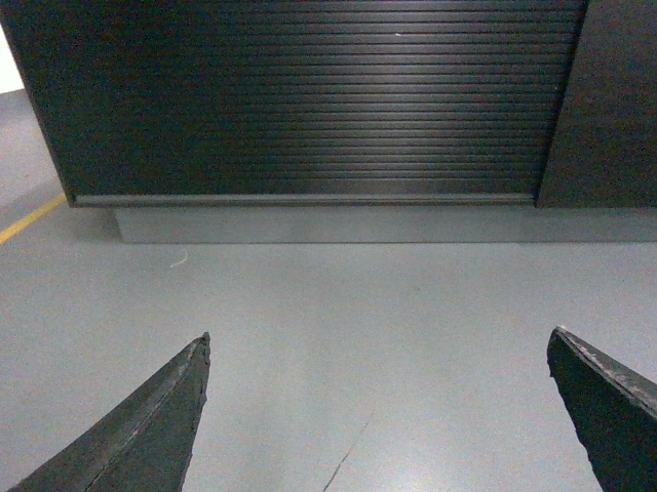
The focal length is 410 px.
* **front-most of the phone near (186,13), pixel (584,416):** Not in frame
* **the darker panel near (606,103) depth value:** 0.98 m
